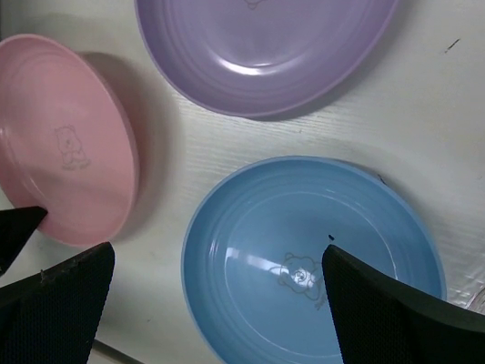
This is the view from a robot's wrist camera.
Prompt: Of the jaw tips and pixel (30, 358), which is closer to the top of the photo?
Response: the jaw tips

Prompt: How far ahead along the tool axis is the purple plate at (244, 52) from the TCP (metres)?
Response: 0.190m

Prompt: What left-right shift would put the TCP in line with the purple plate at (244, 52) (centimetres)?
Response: 1.5cm right

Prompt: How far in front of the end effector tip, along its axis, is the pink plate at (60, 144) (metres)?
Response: 0.206m

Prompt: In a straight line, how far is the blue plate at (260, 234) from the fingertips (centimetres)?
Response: 14.8cm

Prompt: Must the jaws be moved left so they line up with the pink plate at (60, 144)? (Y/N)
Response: Y

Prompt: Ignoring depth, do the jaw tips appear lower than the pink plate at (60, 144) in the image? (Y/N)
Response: Y

